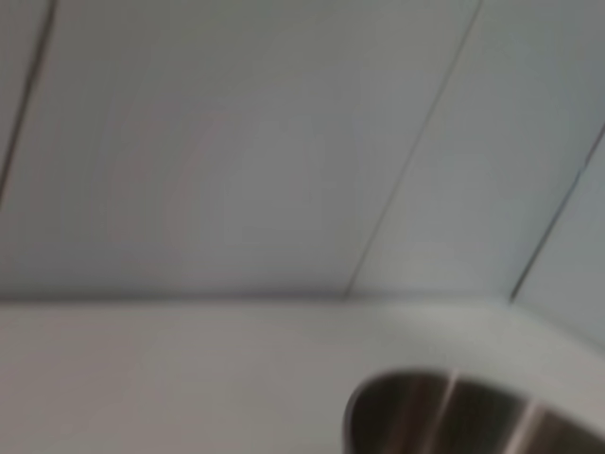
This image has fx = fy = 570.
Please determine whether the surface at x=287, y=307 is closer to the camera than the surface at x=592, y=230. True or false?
true
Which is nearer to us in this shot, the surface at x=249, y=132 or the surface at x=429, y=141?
surface at x=249, y=132
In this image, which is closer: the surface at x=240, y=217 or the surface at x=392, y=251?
surface at x=240, y=217
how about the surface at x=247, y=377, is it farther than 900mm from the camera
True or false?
false
